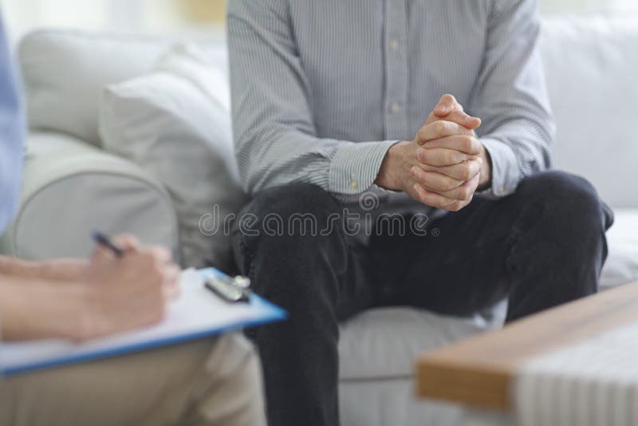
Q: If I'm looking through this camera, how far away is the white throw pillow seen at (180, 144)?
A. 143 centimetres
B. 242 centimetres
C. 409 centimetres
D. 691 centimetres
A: B. 242 centimetres
